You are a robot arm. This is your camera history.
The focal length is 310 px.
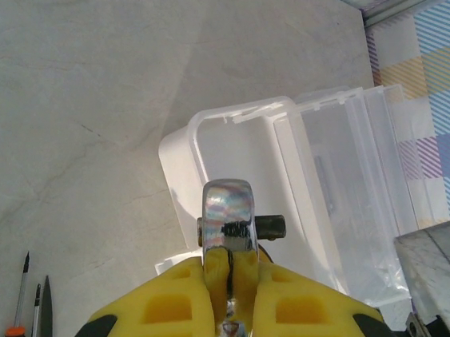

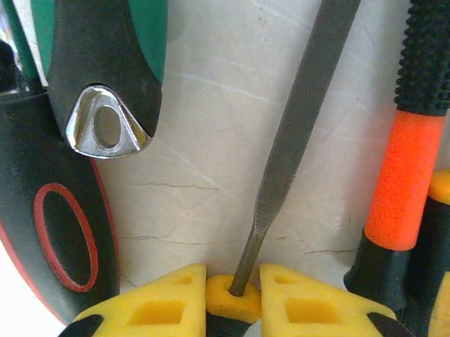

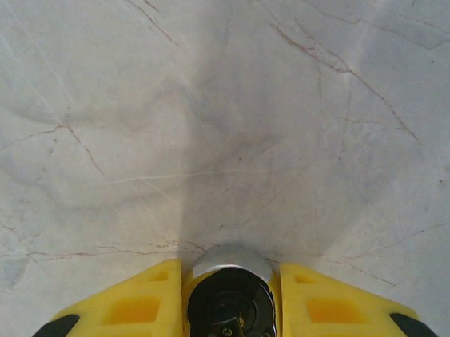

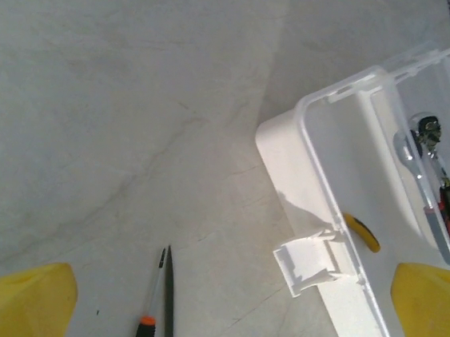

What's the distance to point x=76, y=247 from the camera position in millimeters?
The depth is 219 millimeters.
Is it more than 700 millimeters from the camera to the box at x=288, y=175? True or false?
False
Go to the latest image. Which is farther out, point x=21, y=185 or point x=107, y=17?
Point x=107, y=17 is deeper.
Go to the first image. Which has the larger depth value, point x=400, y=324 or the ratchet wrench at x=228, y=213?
Point x=400, y=324 is the more distant one.
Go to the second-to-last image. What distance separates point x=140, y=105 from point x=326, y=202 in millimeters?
They're about 60 millimeters apart.
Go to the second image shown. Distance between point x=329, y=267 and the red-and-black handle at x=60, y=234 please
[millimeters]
It comes to 71 millimeters.
